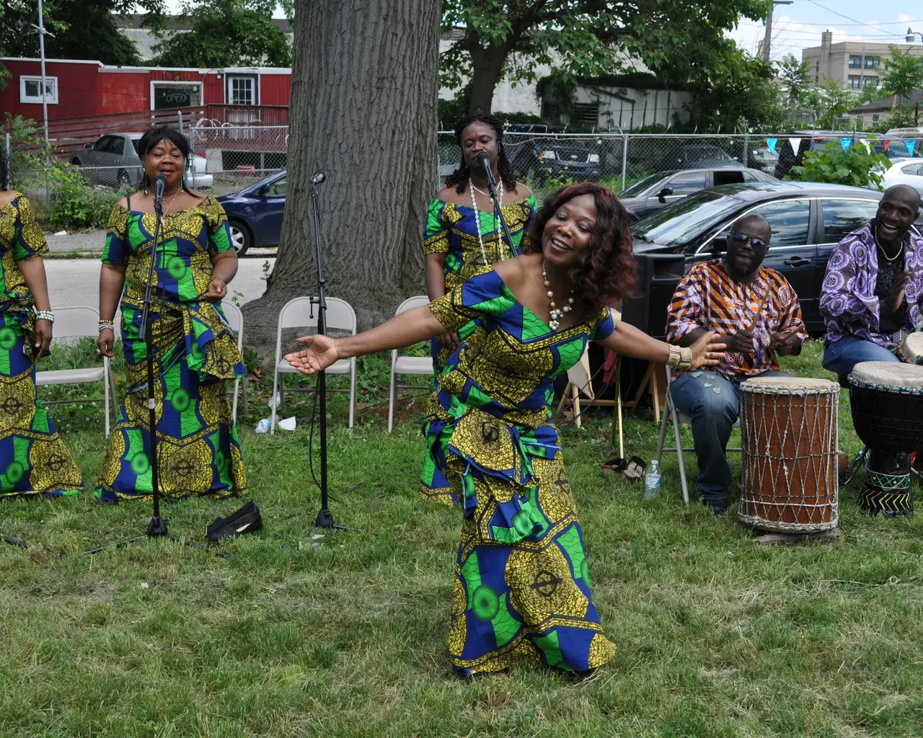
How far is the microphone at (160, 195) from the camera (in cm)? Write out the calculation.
Edges: (161, 173), (157, 214)
Real size parallel to the image plane ≈ 20.2 cm
Size in the image = √((161 − 157)² + (214 − 173)²) = 41 px
Focal length ≈ 1040 px
Depth = focal length × real size / size in the image = 1040 × 20.2 / 41 = 512.4 cm
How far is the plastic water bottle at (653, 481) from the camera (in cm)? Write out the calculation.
Edges: (653, 459), (652, 498)
Real size parallel to the image plane ≈ 22.6 cm
Size in the image = √((653 − 652)² + (498 − 459)²) = 39 px
Depth = focal length × real size / size in the image = 1040 × 22.6 / 39 = 602.7 cm
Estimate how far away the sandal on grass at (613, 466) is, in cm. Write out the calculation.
Edges: (600, 466), (627, 466)
Real size parallel to the image plane ≈ 16.7 cm
Size in the image = 627 − 600 = 27 px
Depth = focal length × real size / size in the image = 1040 × 16.7 / 27 = 643.3 cm
